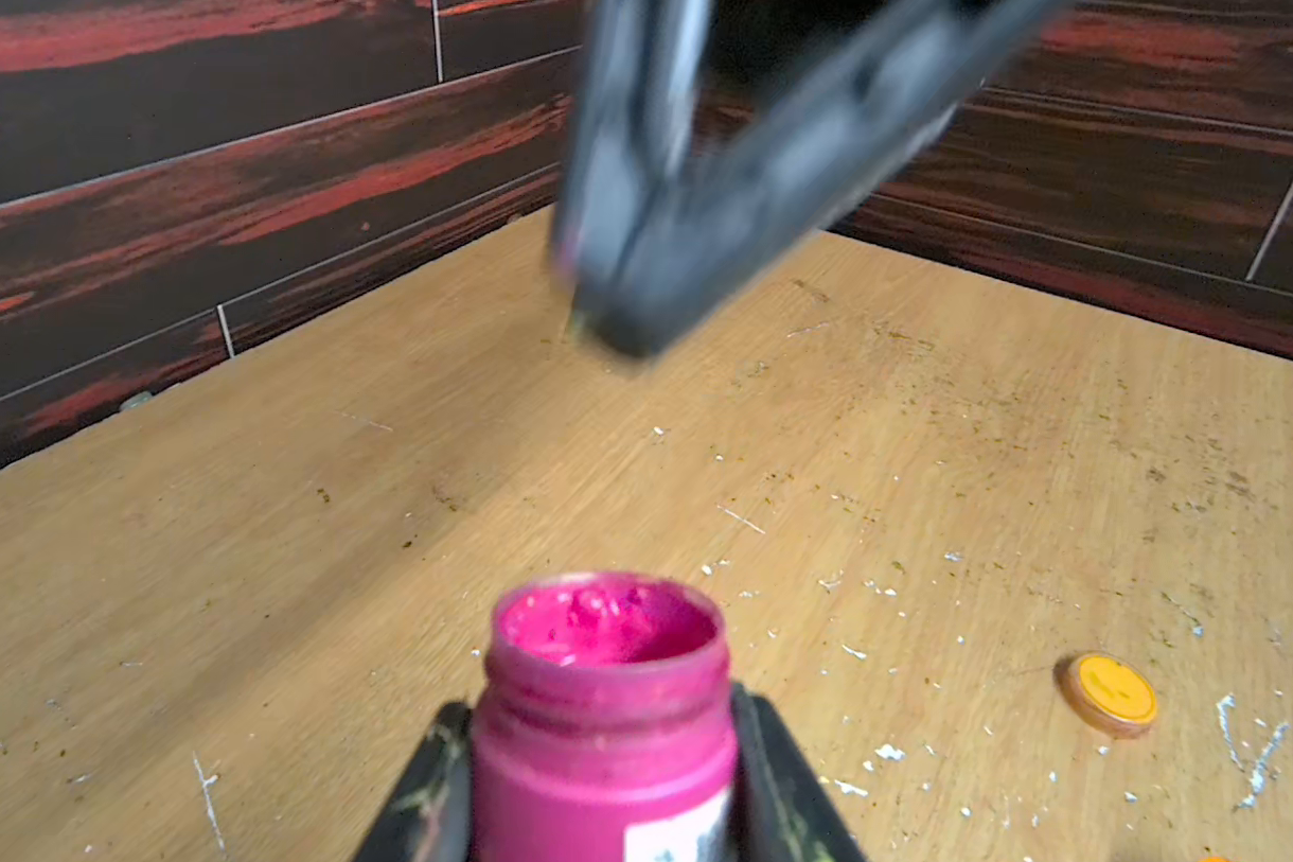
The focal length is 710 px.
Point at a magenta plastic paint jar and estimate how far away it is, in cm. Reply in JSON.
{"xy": [604, 726], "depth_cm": 7.2}
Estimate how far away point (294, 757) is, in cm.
29.7
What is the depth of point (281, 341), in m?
0.56
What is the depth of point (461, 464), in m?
0.44
